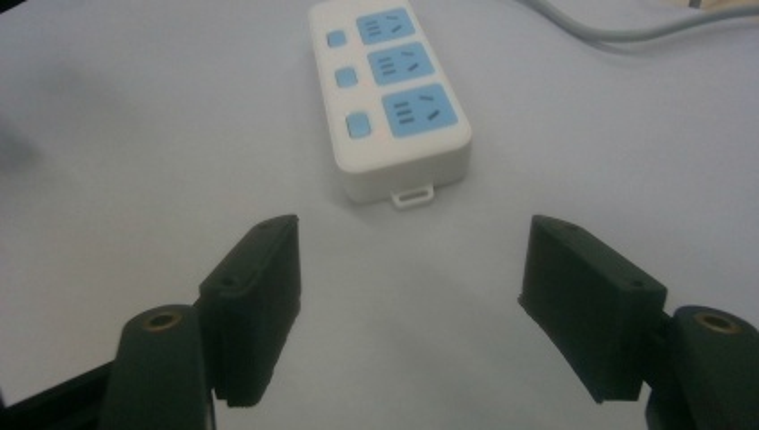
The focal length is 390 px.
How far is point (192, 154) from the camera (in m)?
0.253
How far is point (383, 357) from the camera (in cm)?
16.9
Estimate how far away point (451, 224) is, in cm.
20.1
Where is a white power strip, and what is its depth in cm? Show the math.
Pixel: (400, 124)
Opposite edges: (326, 112), (451, 88)
Size in the image = √((451 - 326)² + (112 - 88)²) = 127 px
Real size ≈ 7.0 cm
Depth = focal length · real size / size in the image = 390 · 7.0 / 127 = 21.5 cm
